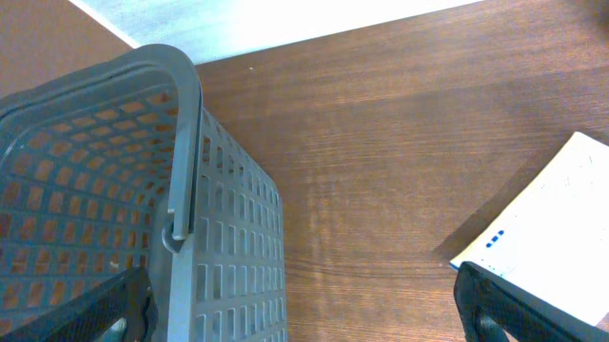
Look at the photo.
i need the depth for the grey plastic basket at (115,191)
Roughly is fine. Answer: 47cm.
Relative to the camera, is the spot at pixel (149,51) farther off than the spot at pixel (514,172)? Write 1 for yes and 0 for no. Answer: 0
The spot at pixel (143,161) — depth? Roughly is fine. Answer: 48cm, roughly.
